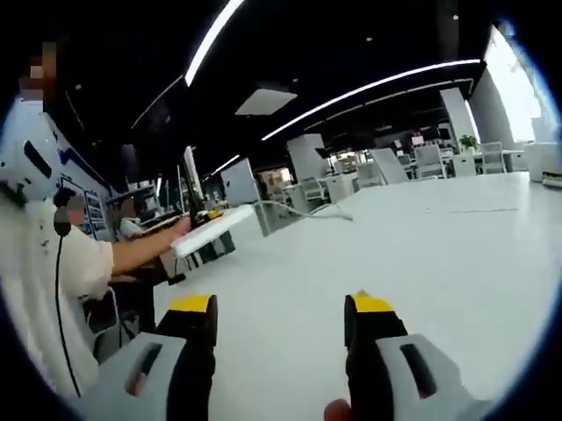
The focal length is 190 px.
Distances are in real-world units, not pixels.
Q1. How far is the point at (429,276) from the point at (360,246)?
A1. About 6.7 inches.

Q2. Camera-to-point at (429,276) range?
A2. Its depth is about 6.8 inches.

Q3. how far away is the point at (351,196) from the camera in this shot
A3. It's 34.7 inches away.

Q4. Say whether the point at (246,111) is located less than 320 inches from the camera that shot this. (yes/no)
A4. Yes

Q5. How far is the point at (245,181) from the point at (302,186)?
A5. roughly 76.2 inches

